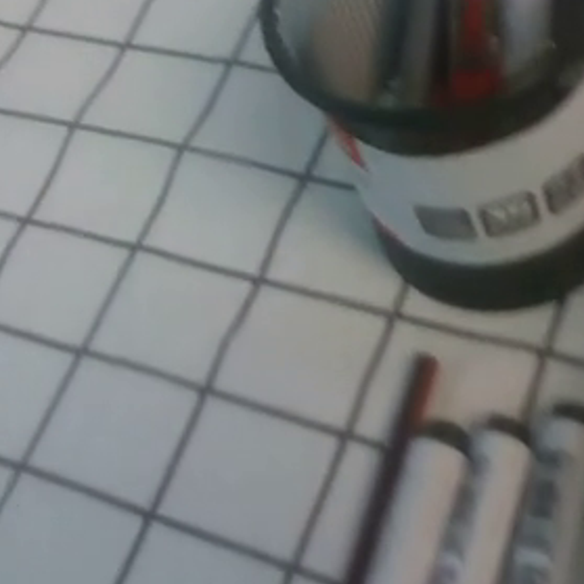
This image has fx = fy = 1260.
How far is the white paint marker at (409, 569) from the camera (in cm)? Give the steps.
Actual size ≈ 1.5 cm
Opposite edges: (376, 558), (430, 576)
Size in the image = sqrt((430 - 376)^2 + (576 - 558)^2) = 57 px
Depth = focal length * actual size / size in the image = 1260 * 1.5 / 57 = 33.2 cm
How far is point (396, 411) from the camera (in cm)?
36.9
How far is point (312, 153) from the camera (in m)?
0.433
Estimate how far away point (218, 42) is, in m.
0.476
